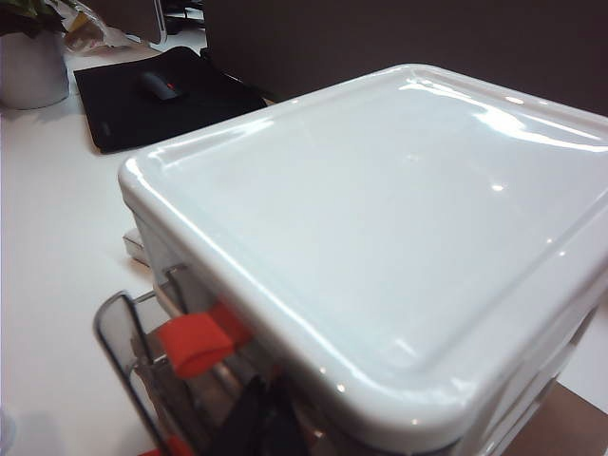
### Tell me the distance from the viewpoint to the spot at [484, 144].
about 0.161m

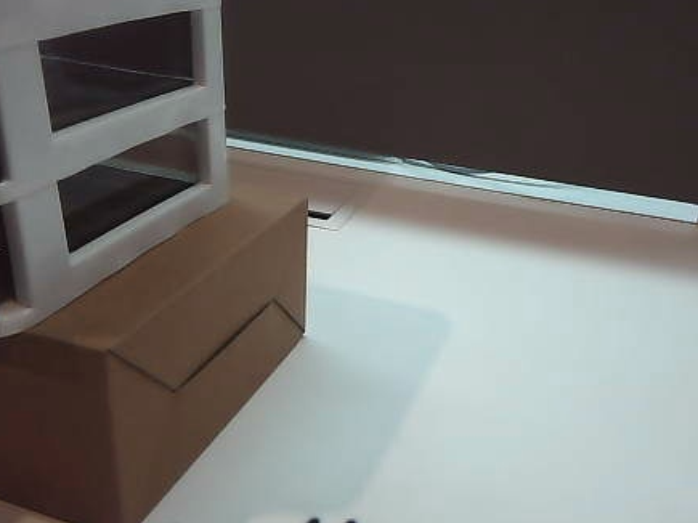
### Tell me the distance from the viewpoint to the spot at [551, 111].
about 0.620m

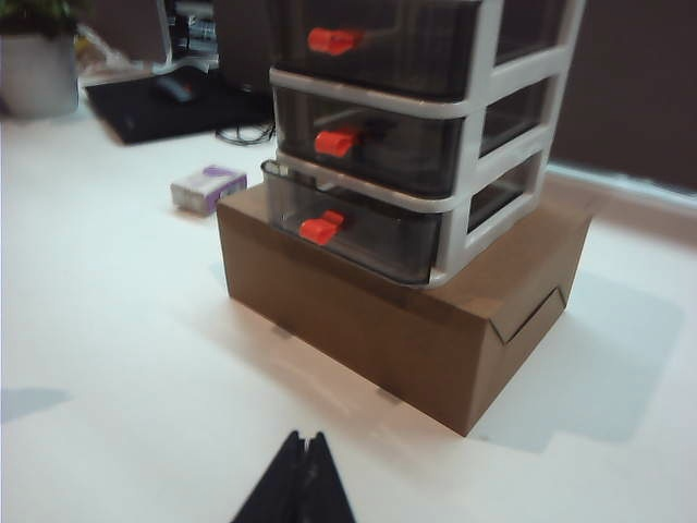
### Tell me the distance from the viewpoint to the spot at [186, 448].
about 0.302m

